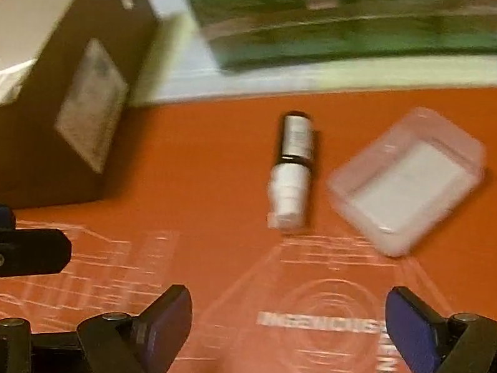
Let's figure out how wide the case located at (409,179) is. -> 92 mm
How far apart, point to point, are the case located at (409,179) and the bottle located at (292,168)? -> 77 mm
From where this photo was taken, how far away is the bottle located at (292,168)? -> 304 mm
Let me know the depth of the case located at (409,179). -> 296 mm
